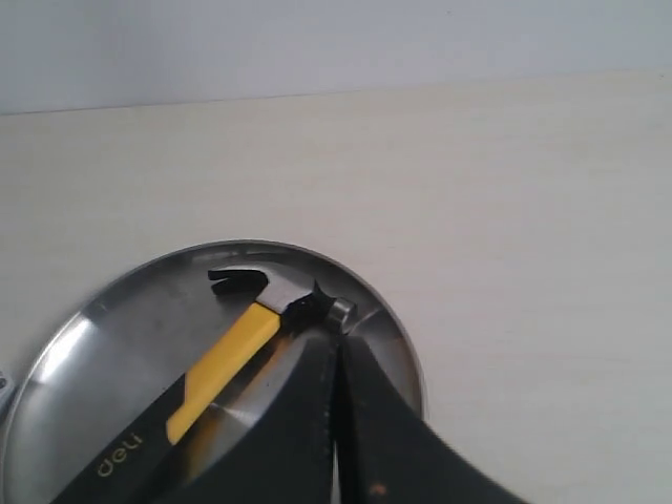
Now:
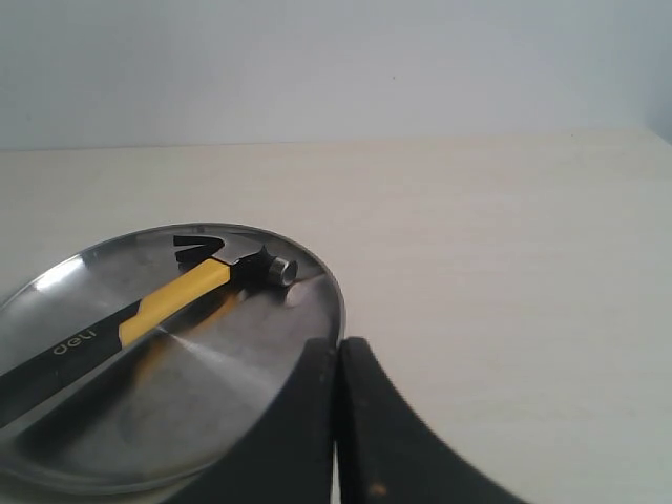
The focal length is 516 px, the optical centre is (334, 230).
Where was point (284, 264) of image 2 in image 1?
[344, 311]
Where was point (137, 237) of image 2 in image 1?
[164, 263]
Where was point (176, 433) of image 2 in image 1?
out of view
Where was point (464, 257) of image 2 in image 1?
[549, 282]
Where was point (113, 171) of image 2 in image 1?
[121, 147]
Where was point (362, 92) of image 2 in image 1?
[410, 35]
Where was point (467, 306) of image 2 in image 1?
[560, 360]
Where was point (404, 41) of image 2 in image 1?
out of view
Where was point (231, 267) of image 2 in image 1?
[281, 315]
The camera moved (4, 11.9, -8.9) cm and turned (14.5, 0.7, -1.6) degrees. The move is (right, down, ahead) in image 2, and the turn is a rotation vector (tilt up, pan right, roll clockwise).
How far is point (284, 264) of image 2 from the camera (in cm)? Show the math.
Match in image 1: (344, 311)
Lens distortion: small
Corrected for the turn = (344, 311) rotated by (-14.5, -0.7, 1.6) degrees = (334, 454)
Disparity in y = 454 - 264 = 190 px
Pixels from centre = 454 - 230 = 224 px
Depth = (focal length * move down - pixels from centre * move ahead) / disparity = (516 * 11.9 - 224 * (-8.9)) / 190 = (6140.4 - (-1993.6)) / 190 = 8134 / 190 = 42.8 cm
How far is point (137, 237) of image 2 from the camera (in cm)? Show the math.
Match in image 1: (164, 263)
Lens distortion: small
Corrected for the turn = (164, 263) rotated by (-14.5, -0.7, 1.6) degrees = (146, 394)
Disparity in y = 394 - 237 = 157 px
Pixels from centre = 394 - 230 = 164 px
Depth = (focal length * move down - pixels from centre * move ahead) / disparity = (516 * 11.9 - 164 * (-8.9)) / 157 = (6140.4 - (-1459.6)) / 157 = 7600 / 157 = 48.4 cm
